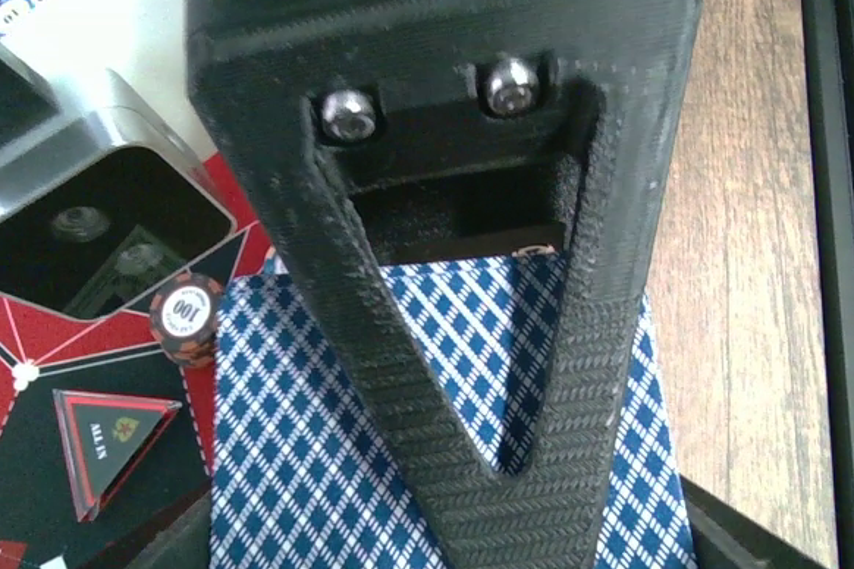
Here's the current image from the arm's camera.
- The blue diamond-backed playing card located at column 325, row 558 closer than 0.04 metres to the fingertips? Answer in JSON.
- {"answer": true}
